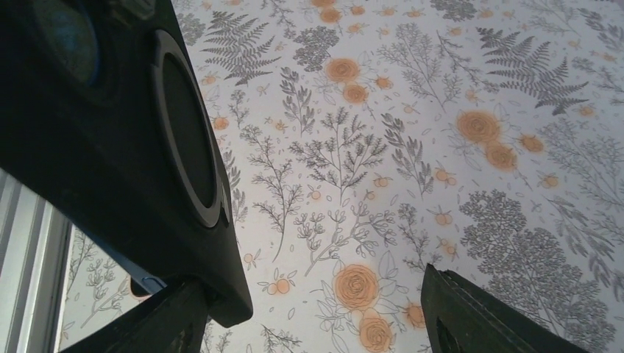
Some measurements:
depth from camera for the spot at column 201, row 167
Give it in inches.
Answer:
4.0 inches.
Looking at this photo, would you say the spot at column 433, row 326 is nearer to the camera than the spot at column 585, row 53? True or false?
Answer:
True.
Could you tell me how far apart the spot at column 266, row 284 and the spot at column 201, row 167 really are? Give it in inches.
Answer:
8.3 inches.
